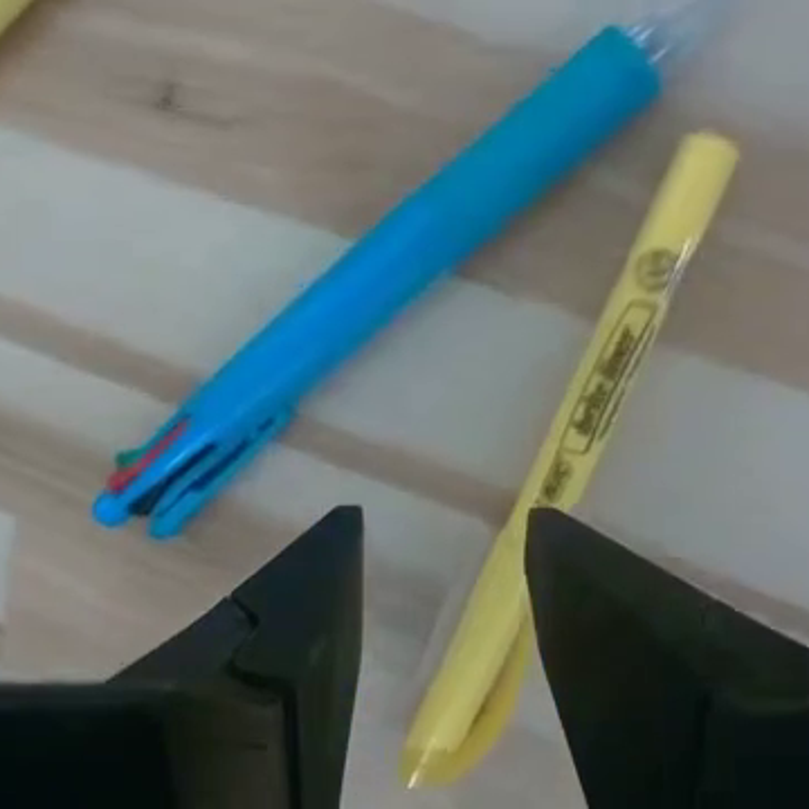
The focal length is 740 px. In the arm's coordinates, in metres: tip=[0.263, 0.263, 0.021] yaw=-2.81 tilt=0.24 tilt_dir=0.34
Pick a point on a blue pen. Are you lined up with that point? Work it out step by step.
Blue pen: pixel (396, 250)
Spot straight below the gripper: (474, 451)
Error right in the image ≈ -0.014 m
Error up in the image ≈ 0.037 m
Image right, in the arm's axes = (cos(yaw), sin(yaw)) = (cos(-2.81), sin(-2.81)) = (-0.946, -0.326)
Image up, in the arm's axes = (-sin(yaw), cos(yaw)) = (0.326, -0.946)
Move = error right × image right + error up × image up = -0.014 × (-0.946, -0.326) + 0.037 × (0.326, -0.946) = (0.025, -0.030) m
Target = tip + move = (0.263, 0.263) + (0.025, -0.030) = (0.288, 0.233) m
Distance to move = √(0.025² + (-0.030)²) = 0.039 m
Lined up (within 0.02 m)? 0.039 ≥ 0.02, so no
